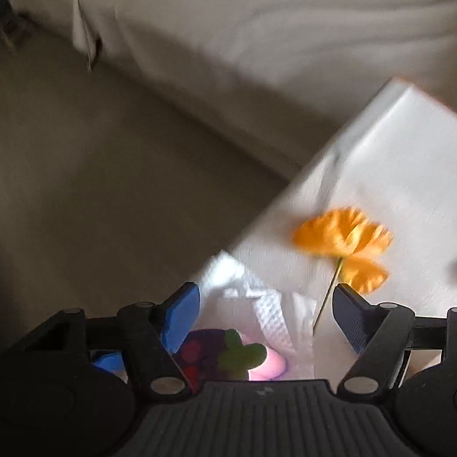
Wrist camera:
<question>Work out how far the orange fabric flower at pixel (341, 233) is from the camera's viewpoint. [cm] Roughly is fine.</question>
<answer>24</answer>
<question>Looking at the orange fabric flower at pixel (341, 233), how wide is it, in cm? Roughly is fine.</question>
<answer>4</answer>
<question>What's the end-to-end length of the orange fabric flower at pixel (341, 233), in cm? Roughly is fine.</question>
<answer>7</answer>
